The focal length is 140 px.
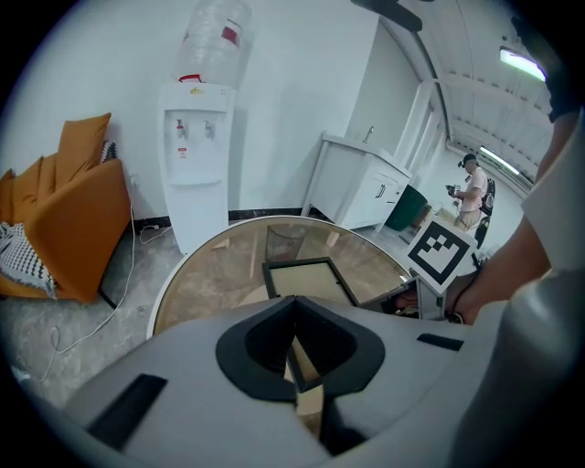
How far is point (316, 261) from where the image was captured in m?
0.286

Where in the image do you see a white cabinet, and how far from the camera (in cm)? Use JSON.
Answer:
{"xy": [356, 184], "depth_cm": 87.4}

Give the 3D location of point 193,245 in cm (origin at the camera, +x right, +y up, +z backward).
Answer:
(-58.0, -8.4, -69.7)

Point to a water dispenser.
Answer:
[200, 155]

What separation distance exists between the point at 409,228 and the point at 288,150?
257.3 centimetres

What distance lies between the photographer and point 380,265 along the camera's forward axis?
416mm

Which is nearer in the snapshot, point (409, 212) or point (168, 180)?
point (168, 180)

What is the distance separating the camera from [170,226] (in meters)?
0.836

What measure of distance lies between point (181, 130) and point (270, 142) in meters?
0.603

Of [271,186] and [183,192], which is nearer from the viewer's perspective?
[183,192]

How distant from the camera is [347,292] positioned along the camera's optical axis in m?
0.235

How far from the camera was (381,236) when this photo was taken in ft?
5.325

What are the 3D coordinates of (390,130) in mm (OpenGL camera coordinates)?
(1460, 1517, -1541)

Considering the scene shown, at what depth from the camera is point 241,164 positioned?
862 mm

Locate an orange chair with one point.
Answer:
(63,218)

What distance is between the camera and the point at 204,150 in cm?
47.1

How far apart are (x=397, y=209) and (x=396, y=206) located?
0.219 ft

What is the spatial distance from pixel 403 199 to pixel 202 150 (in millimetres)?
2125

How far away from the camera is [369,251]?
444 mm

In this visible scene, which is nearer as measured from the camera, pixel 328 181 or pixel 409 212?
pixel 328 181
